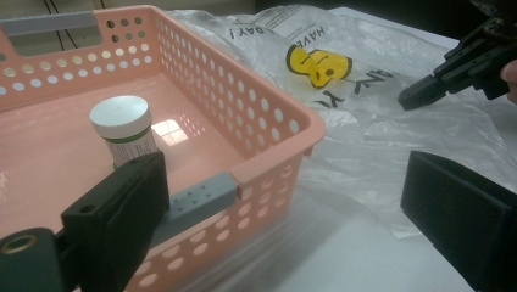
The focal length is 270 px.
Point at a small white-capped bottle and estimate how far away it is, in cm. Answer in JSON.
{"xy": [121, 118], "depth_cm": 18.6}
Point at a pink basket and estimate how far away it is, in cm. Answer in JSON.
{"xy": [234, 127], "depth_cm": 23.3}
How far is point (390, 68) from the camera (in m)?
0.378
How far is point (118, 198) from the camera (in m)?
0.062
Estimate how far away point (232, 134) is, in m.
0.242
